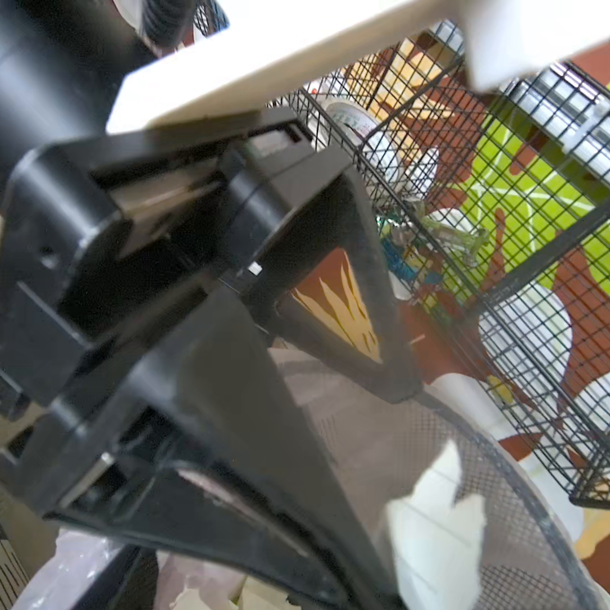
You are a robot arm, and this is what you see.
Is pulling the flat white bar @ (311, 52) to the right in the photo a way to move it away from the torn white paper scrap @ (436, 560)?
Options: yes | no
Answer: no
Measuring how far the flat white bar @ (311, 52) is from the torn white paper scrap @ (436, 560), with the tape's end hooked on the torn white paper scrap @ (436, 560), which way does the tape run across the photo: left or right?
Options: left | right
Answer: left
